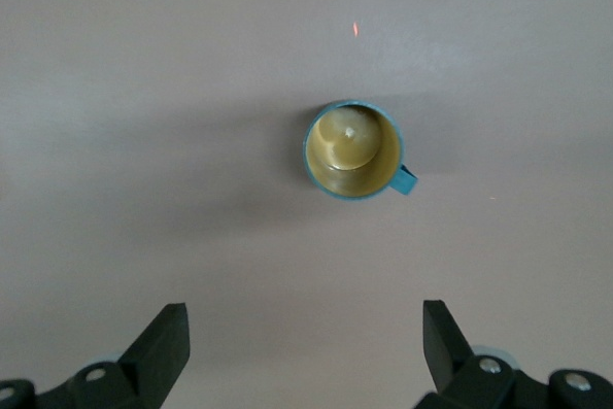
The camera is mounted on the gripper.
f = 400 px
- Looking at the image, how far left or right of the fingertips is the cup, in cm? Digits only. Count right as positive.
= +3.5
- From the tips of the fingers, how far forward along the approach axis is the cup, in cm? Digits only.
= 25.2
